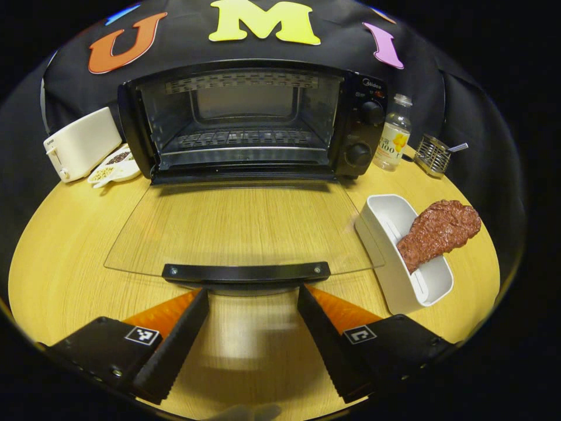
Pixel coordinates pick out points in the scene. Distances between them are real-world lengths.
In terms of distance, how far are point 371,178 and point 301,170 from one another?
0.455 ft

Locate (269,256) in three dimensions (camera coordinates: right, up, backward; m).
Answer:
(-0.009, -0.049, -0.169)

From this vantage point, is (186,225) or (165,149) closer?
(186,225)

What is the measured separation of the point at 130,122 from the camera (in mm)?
146

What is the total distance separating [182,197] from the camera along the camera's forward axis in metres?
0.22

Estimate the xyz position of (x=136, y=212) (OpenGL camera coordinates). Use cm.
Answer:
(-19.0, -0.2, -19.4)

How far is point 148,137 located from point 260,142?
16.1cm

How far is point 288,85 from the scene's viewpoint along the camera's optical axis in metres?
0.22

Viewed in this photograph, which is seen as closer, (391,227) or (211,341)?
(211,341)

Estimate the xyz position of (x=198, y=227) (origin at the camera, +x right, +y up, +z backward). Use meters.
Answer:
(-0.089, -0.021, -0.189)

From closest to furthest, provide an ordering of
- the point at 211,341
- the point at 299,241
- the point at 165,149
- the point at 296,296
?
the point at 211,341
the point at 296,296
the point at 299,241
the point at 165,149

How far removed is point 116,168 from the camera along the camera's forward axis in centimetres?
24.8

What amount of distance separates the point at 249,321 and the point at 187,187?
209 millimetres

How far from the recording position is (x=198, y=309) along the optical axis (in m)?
0.10

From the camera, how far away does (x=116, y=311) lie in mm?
97

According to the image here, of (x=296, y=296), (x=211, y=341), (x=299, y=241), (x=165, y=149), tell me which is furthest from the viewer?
(x=165, y=149)

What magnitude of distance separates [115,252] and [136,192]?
12.2 centimetres

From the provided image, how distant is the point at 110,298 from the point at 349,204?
307mm

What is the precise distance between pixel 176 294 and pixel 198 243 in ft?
0.21

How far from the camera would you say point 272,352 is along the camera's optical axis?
0.10 metres

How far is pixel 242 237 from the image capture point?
0.605ft

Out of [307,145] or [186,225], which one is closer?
[186,225]

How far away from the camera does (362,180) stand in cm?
27.7
